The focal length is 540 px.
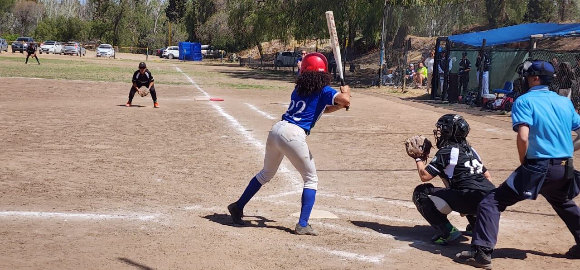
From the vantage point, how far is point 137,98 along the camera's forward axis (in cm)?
1980

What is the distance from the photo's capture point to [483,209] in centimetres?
464

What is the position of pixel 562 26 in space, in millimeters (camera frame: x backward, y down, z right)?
(-22359, -4491, 11285)

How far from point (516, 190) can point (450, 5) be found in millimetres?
31172

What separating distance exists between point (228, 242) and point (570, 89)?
48.6 ft

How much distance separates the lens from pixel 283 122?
5.33 m

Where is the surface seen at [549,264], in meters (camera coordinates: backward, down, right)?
(-4.85, 1.17, 2.34)

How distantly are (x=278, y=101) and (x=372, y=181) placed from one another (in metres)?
12.5

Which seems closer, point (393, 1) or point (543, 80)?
point (543, 80)

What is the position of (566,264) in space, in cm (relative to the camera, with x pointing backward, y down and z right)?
(-487, 117, 250)

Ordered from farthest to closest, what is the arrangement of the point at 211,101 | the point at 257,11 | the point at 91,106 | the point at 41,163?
the point at 257,11 → the point at 211,101 → the point at 91,106 → the point at 41,163

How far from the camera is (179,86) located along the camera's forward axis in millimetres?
26078

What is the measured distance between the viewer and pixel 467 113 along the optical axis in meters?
19.2

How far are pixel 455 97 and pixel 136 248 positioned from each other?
1966 cm

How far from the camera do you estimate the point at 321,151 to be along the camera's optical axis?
10500 mm

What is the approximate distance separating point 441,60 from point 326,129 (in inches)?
485

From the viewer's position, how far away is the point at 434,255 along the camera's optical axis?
4992mm

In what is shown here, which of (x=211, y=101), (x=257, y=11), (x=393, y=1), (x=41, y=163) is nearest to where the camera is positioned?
(x=41, y=163)

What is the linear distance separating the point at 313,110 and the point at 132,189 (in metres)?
3.06

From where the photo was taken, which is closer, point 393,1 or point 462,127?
point 462,127

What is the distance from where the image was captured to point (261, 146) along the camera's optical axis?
10.7m

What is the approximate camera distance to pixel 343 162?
950cm
